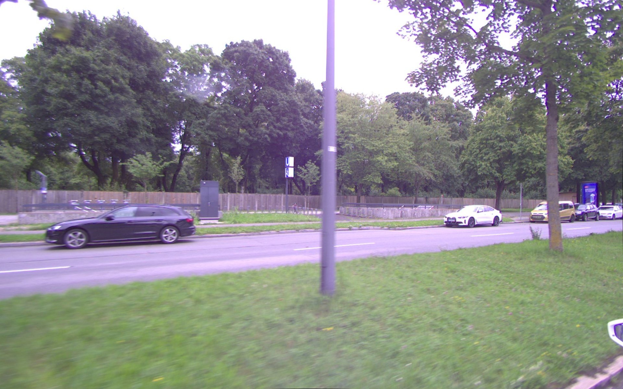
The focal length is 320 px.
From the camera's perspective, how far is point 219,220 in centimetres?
1834

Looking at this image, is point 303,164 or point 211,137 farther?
point 303,164

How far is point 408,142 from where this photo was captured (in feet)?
127

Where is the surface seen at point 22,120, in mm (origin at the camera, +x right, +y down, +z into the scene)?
(-25241, -6359, 27669)

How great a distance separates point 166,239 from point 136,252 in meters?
2.96

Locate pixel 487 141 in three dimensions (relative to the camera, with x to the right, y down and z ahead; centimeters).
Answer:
(2011, -620, 3697)

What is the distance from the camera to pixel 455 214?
21308 mm

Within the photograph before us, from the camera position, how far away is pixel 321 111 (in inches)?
162

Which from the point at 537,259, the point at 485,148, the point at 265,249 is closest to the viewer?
the point at 537,259

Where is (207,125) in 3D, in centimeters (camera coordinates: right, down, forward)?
(-1120, -714, 3350)

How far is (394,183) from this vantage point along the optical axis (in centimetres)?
5648

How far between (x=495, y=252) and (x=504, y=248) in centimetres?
35

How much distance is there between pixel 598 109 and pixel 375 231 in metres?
9.40

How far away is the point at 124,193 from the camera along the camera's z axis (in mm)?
28289

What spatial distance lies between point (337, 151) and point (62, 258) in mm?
34904

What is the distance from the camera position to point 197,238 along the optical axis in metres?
12.8

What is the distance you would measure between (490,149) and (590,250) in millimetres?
32324

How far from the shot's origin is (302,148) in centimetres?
4403

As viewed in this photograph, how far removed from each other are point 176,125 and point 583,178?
165 feet

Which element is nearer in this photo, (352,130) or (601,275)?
(601,275)

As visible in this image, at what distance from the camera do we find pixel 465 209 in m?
21.6

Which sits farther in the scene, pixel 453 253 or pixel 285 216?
pixel 285 216

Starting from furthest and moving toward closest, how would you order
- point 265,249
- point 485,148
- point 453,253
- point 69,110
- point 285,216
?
point 485,148 → point 69,110 → point 285,216 → point 265,249 → point 453,253
